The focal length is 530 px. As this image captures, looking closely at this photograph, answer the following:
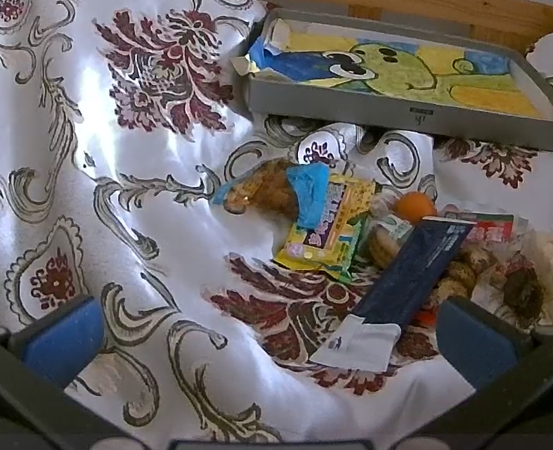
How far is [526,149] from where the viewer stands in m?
0.499

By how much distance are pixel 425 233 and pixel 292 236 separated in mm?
101

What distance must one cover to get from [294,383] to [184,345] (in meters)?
0.055

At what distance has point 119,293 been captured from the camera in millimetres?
260

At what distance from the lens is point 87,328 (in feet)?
0.403

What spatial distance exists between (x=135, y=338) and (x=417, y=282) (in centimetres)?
18.5

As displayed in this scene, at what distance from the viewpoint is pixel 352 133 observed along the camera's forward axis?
0.502 meters

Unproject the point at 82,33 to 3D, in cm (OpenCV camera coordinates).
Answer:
(-18.4, -17.8, 44.3)

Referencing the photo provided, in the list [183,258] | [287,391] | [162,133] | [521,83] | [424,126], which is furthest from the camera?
[521,83]

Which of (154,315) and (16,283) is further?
(16,283)

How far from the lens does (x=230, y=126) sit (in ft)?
1.661

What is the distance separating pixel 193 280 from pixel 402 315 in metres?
0.131

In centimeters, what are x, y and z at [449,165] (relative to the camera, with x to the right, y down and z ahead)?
(16.8, -5.6, 48.5)

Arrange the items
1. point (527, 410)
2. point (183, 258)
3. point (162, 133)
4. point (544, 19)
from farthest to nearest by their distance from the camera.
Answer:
1. point (544, 19)
2. point (162, 133)
3. point (183, 258)
4. point (527, 410)

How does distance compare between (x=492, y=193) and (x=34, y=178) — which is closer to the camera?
(x=34, y=178)

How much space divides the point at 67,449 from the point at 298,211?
0.350 m

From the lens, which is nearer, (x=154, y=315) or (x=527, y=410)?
(x=527, y=410)

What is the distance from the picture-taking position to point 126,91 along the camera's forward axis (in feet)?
1.480

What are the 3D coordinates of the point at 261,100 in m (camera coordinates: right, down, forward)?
(-0.014, -0.122, 0.499)

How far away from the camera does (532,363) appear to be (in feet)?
0.272

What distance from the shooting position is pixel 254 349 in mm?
251

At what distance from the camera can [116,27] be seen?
486 mm

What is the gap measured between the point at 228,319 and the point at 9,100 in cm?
27.6
